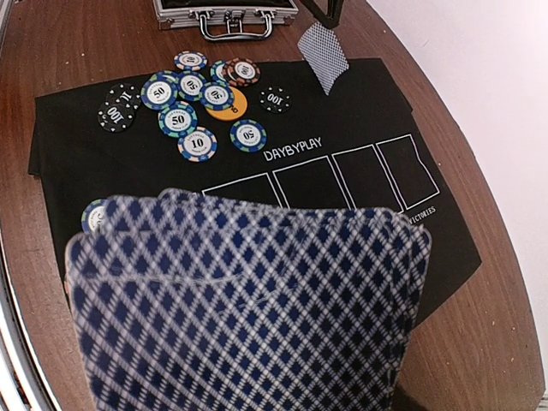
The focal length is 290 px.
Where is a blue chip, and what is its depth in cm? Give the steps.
Position in the image: (248, 134)
Edges: (230, 135), (266, 135)
Size in the image = 266 - 230 = 36 px
Physical size ≈ 3.9 cm
Distance from the camera = focal length · physical size / size in the image = 290 · 3.9 / 36 = 31.4 cm
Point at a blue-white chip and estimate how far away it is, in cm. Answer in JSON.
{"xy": [158, 92], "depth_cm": 27.4}
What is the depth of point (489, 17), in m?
0.342
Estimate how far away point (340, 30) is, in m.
0.441
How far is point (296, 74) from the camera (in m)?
0.357
